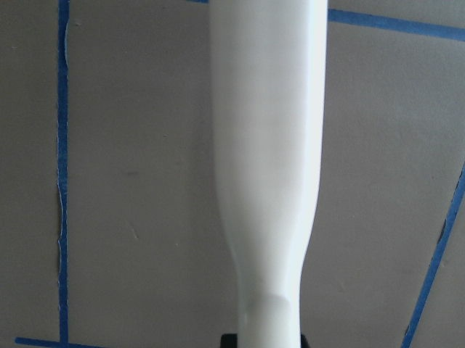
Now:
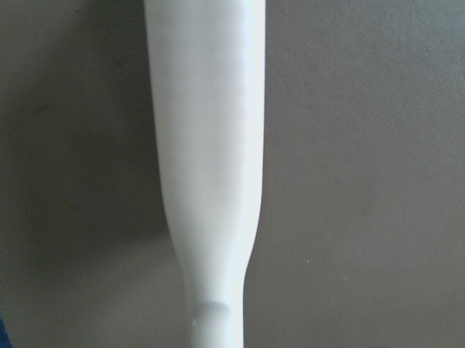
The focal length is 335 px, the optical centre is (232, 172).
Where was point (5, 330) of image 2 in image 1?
[66, 282]
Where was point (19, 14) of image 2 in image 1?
[137, 133]
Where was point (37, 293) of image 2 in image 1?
[93, 267]
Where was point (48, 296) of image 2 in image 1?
[98, 269]
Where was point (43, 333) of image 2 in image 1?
[88, 289]
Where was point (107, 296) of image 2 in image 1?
[131, 277]
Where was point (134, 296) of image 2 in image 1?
[146, 280]
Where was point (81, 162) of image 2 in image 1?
[142, 207]
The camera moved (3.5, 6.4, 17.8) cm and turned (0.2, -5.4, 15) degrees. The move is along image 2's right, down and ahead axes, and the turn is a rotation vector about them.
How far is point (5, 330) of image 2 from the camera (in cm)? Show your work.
In image 1: (66, 282)
Lens distortion: small
Corrected for the turn = (66, 282) rotated by (-0.2, 5.4, -15) degrees = (136, 313)
Parallax in x = 136 − 5 = 131 px
Pixels from centre = 136 − 232 = -96 px
Depth = (focal length × move right − pixels from centre × move ahead) ÷ parallax = (335 × 3.5 − (-96) × 17.8) ÷ 131 = (1172.5 − (-1708.8)) ÷ 131 = 2881.3 ÷ 131 = 22.0 cm
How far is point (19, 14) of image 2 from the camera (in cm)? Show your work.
In image 1: (137, 133)
Lens distortion: small
Corrected for the turn = (137, 133) rotated by (-0.2, 5.4, -15) degrees = (164, 156)
Parallax in x = 164 − 19 = 145 px
Pixels from centre = 164 − 232 = -68 px
Depth = (focal length × move right − pixels from centre × move ahead) ÷ parallax = (335 × 3.5 − (-68) × 17.8) ÷ 145 = (1172.5 − (-1210.4)) ÷ 145 = 2382.9 ÷ 145 = 16.4 cm
